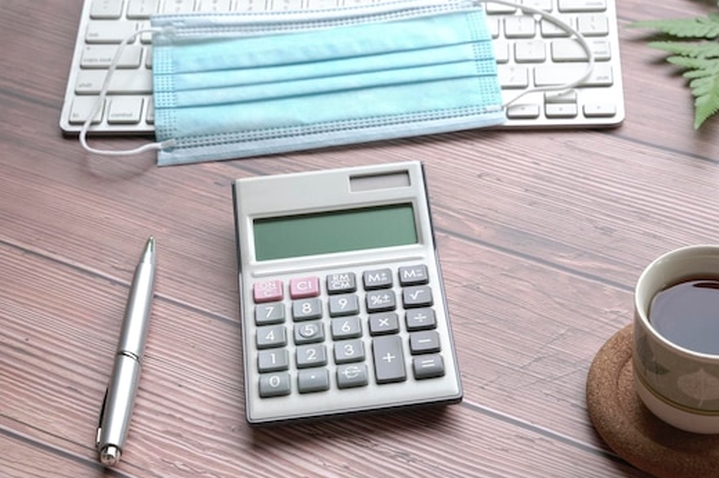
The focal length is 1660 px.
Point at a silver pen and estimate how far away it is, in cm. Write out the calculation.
Pixel: (127, 359)
Endpoints: (105, 464), (152, 238)
Span in pixels = √((152 − 105)² + (464 − 238)²) = 231 px
Actual span ≈ 9.9 cm
Distance = focal length × actual span ÷ span in pixels = 1660 × 9.9 ÷ 231 = 71.1 cm
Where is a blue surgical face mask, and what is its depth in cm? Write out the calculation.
Pixel: (318, 76)
Endpoints: (86, 126), (492, 60)
Span in pixels = √((492 − 86)² + (126 − 60)²) = 411 px
Actual span ≈ 20.4 cm
Distance = focal length × actual span ÷ span in pixels = 1660 × 20.4 ÷ 411 = 82.4 cm
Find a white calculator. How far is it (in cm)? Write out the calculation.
Pixel: (340, 294)
Endpoints: (327, 170), (357, 410)
Span in pixels = √((357 − 327)² + (410 − 170)²) = 242 px
Actual span ≈ 10.5 cm
Distance = focal length × actual span ÷ span in pixels = 1660 × 10.5 ÷ 242 = 72.0 cm
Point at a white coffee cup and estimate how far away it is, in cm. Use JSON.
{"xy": [715, 372], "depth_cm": 64.2}
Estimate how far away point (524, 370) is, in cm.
71.5
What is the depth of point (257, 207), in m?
0.74
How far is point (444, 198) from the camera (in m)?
0.78
